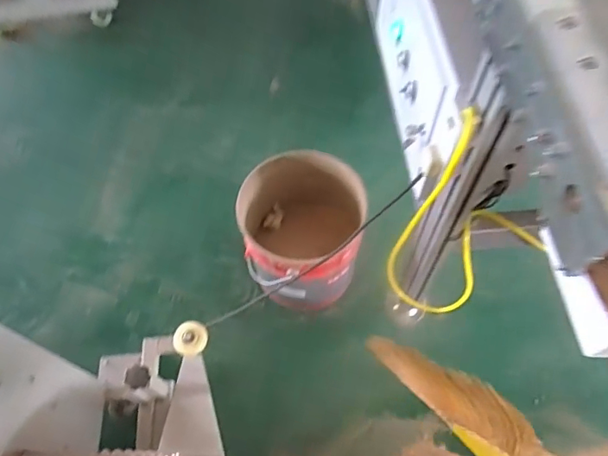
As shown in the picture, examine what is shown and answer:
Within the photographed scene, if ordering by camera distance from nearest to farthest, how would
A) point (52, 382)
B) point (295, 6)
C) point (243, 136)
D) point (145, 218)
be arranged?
point (52, 382)
point (145, 218)
point (243, 136)
point (295, 6)

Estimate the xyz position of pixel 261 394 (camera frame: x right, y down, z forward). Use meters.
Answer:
(-0.106, 0.413, 1.229)

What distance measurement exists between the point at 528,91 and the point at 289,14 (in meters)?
1.927

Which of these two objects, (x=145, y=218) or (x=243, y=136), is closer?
(x=145, y=218)

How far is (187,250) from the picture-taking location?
1.458 m

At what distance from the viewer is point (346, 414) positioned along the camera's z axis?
1.253 metres

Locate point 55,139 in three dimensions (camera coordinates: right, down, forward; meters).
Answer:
(-0.842, -0.300, 1.676)

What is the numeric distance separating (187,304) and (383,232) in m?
0.582

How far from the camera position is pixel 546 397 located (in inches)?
47.80

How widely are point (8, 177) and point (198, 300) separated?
28.27 inches

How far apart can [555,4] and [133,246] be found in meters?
1.192

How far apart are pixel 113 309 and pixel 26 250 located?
1.399ft

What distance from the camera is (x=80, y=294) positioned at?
4.605 ft

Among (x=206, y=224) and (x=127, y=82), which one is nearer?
(x=206, y=224)

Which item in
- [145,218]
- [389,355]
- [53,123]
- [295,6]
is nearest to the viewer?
[389,355]

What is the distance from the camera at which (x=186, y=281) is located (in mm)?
1406

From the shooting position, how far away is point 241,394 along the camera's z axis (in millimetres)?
1225

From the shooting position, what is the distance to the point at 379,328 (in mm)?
1329

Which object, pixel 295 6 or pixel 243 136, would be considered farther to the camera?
pixel 295 6

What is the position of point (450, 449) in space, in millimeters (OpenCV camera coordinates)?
(351, 531, 1185)

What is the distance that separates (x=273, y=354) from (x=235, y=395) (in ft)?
0.441

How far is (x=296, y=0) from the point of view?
88.17 inches

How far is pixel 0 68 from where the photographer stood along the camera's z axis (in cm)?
177.9
